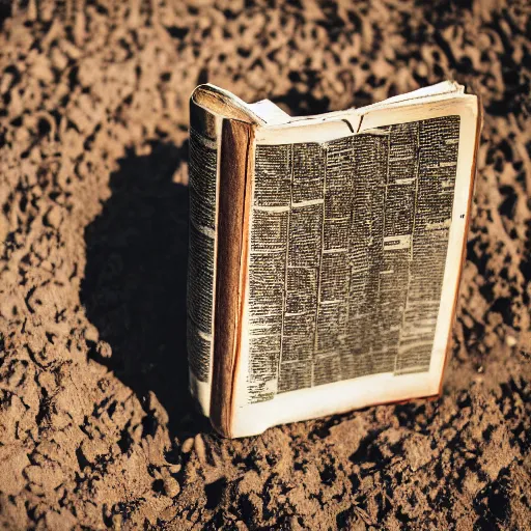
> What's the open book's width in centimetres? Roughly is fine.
The open book is approximately 18 cm in width.
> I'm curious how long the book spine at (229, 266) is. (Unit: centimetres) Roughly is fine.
Physically, the book spine at (229, 266) is about 19 cm in length.
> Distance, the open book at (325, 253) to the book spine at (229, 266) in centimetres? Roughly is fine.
The real-world distance between the open book at (325, 253) and the book spine at (229, 266) is approximately 6 cm.
